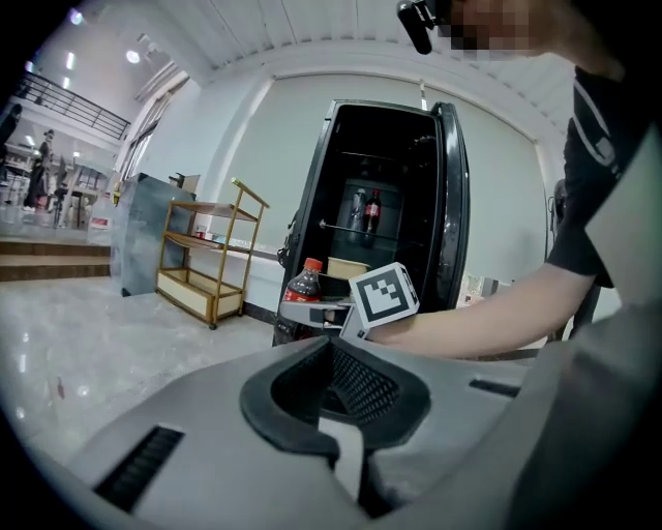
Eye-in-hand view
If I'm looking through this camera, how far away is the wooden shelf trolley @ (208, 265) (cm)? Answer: Looks like 107.0 centimetres.
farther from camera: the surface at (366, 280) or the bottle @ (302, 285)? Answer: I think the bottle @ (302, 285).
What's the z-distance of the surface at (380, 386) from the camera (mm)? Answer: About 61 millimetres from the camera.
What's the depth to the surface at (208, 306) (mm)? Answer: I'd estimate 717 millimetres.
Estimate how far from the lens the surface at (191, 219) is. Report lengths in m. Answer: It's about 1.046 metres away.
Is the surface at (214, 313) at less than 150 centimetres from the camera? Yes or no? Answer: yes
